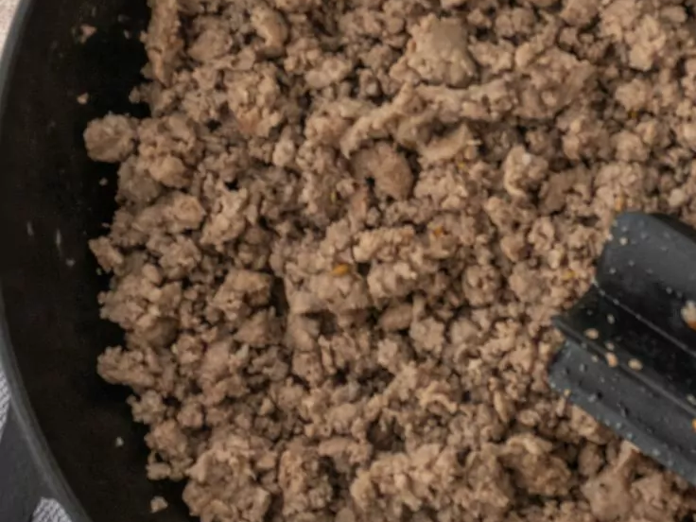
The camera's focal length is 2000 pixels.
The spatula head located at (672, 341) sits 52.8cm from the camera.
